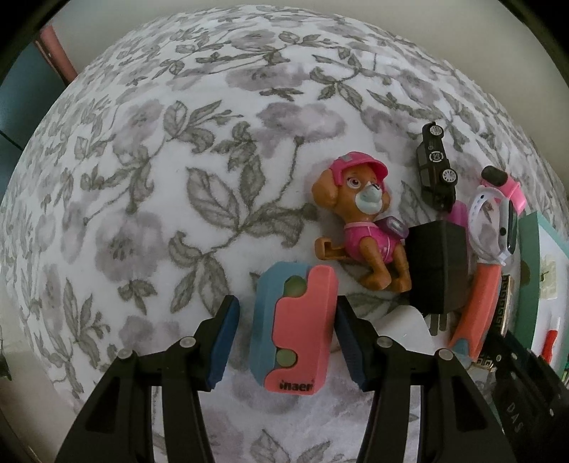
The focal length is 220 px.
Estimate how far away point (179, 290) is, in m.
0.12
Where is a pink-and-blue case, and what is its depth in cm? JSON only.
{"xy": [295, 331], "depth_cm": 9.7}
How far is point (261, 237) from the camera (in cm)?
13.3
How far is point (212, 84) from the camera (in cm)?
16.3
